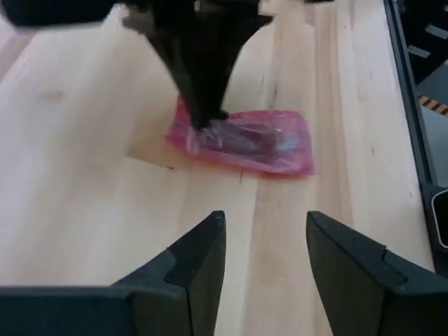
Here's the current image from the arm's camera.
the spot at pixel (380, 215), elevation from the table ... 0 mm
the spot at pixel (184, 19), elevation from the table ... 76 mm
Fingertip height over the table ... 80 mm
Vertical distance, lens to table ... 179 mm
